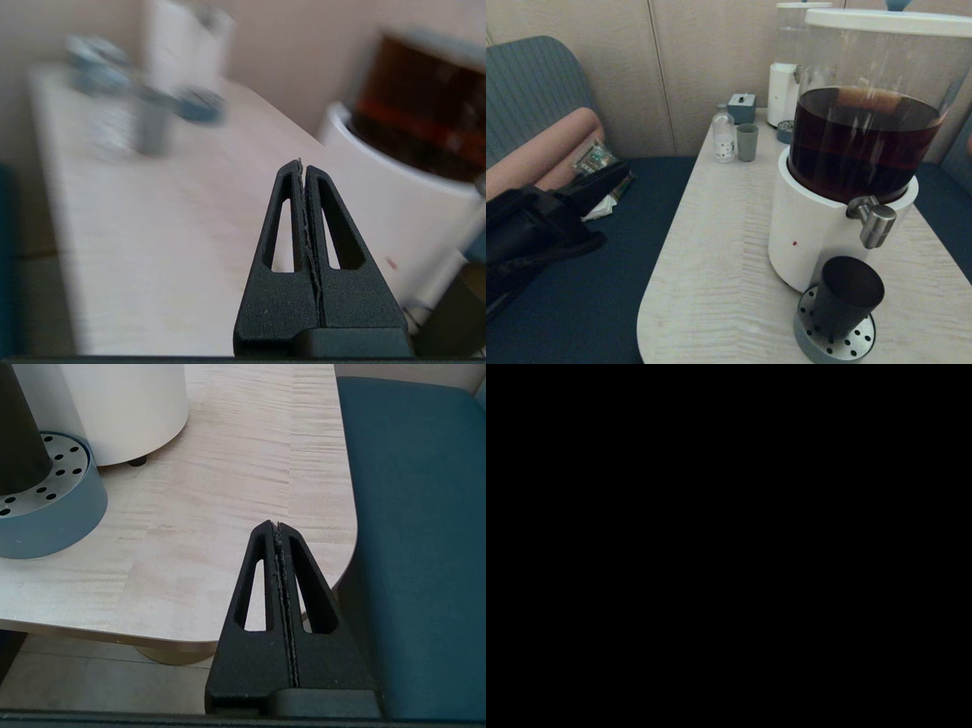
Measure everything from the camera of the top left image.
Query: Estimate the camera's range to the cup seen at (471,309). Give it in cm. Return JSON.
Result: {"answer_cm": 30.5}
Query: Estimate the camera's range to pixel (284,14). Give it in cm. Return JSON.
Result: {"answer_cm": 130.7}
Query: Estimate the camera's range to pixel (84,288). Give it in cm. Return JSON.
Result: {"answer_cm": 41.7}
Query: Estimate the camera's range to pixel (379,223). Give it in cm. Return JSON.
Result: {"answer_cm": 34.0}
